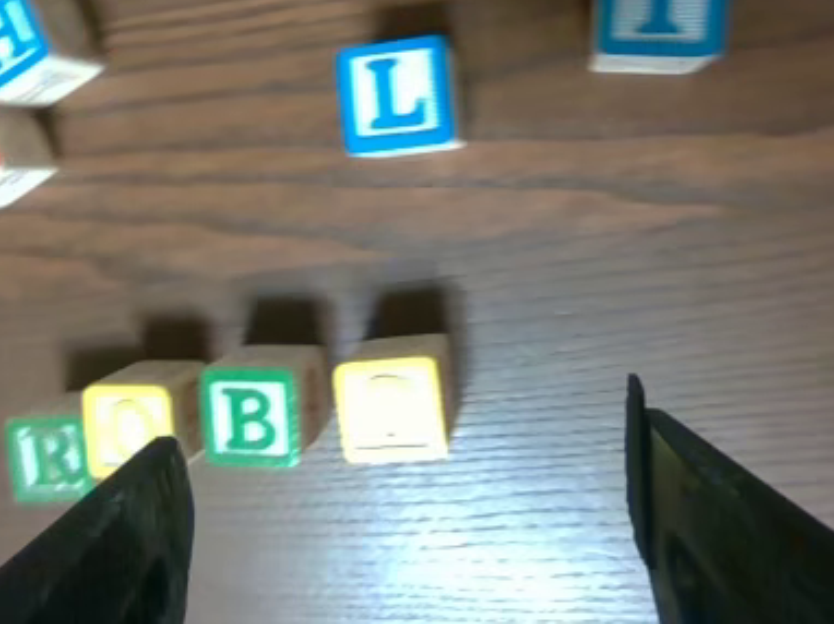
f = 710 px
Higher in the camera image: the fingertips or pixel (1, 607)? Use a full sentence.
The fingertips are higher in the camera image.
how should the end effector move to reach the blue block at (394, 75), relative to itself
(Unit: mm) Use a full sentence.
For the tool tip to get to the blue block at (394, 75), move it 0 mm right, 28 mm up and 125 mm forward.
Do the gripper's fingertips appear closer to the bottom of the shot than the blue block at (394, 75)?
Yes.
